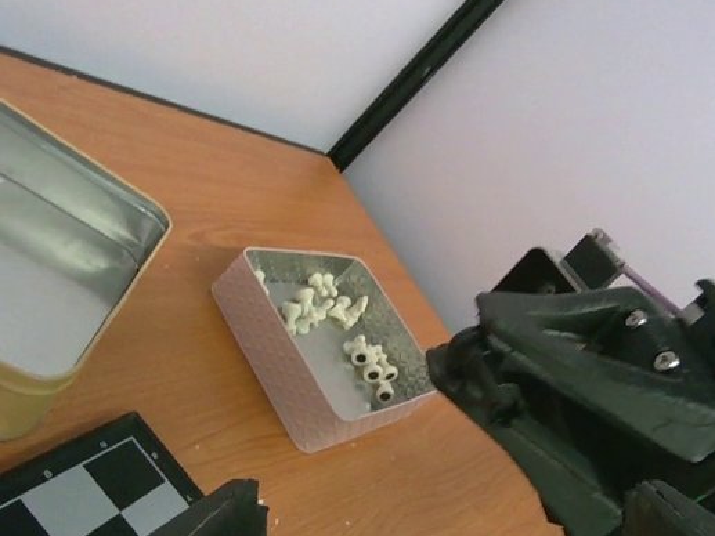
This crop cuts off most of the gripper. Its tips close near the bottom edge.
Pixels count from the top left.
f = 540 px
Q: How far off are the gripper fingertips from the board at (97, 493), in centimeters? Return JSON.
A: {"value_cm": 25.7}
